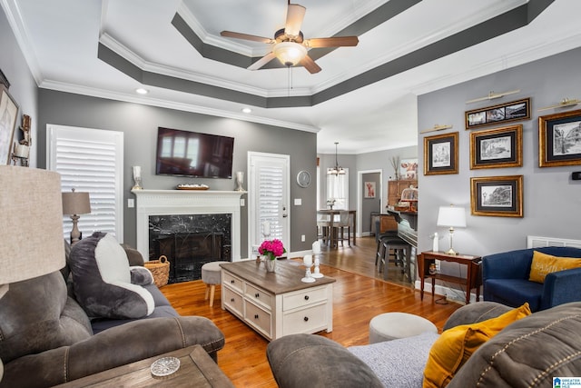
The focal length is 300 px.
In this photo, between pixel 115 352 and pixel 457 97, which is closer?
pixel 115 352

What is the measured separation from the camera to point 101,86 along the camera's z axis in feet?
13.0

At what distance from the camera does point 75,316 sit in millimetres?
1459

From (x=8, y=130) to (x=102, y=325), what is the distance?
176 centimetres

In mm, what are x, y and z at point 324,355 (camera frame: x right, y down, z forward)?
(124, 588, 1091)

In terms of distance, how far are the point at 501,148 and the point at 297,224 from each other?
3.67m

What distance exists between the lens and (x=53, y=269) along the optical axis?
2.35 feet

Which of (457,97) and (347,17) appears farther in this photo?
(457,97)

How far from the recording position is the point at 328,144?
28.4 ft

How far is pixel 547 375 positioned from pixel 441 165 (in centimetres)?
378

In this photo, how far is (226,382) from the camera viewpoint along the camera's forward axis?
968 mm

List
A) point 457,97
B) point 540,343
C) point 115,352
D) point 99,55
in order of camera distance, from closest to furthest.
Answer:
point 540,343 → point 115,352 → point 99,55 → point 457,97

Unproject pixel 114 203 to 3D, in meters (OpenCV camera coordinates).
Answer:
(-2.43, 0.14, 4.15)

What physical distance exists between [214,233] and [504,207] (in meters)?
3.98

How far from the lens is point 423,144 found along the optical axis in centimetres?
415

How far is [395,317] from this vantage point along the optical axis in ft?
6.66

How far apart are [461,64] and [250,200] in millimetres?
3685

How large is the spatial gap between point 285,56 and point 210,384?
2.52 metres

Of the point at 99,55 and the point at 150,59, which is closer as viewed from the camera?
the point at 99,55

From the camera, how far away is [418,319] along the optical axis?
2006 millimetres

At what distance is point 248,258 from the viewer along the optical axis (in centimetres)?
534

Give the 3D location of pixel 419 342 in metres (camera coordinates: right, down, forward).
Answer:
(0.65, 0.74, 1.51)

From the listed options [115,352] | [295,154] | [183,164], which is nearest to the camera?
[115,352]
